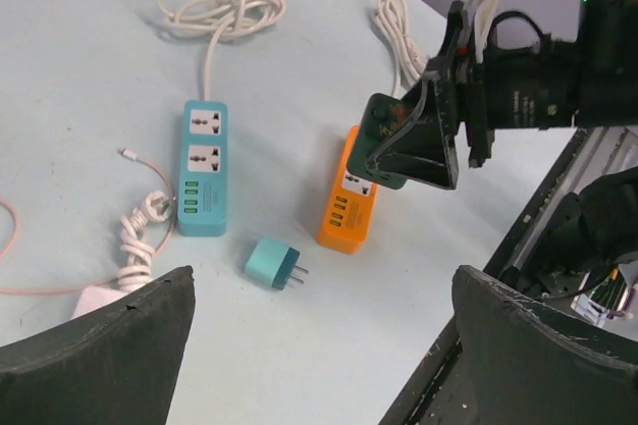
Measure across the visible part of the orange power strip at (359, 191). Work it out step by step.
Real span ≈ 5.0 cm
Edge pixels: (333, 184), (375, 196)
Span in pixels = √((375 − 333)² + (196 − 184)²) = 44 px
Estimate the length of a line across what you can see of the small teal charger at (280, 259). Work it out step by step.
Real span ≈ 4.4 cm
Edge pixels: (268, 285), (287, 246)
Span in pixels = √((287 − 268)² + (285 − 246)²) = 43 px
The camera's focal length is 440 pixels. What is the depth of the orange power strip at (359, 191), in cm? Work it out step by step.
Distance = focal length × real span / span in pixels = 440 × 5.0 / 44 = 50.0 cm
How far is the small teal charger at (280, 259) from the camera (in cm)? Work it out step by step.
Distance = focal length × real span / span in pixels = 440 × 4.4 / 43 = 45.0 cm
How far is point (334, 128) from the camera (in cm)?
57.5
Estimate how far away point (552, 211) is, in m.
0.601
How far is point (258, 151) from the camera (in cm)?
53.0
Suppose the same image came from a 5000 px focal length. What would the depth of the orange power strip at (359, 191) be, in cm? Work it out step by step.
Distance = focal length × real span / span in pixels = 5000 × 5.0 / 44 = 568.2 cm
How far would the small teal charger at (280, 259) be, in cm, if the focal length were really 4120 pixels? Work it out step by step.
Distance = focal length × real span / span in pixels = 4120 × 4.4 / 43 = 421.6 cm
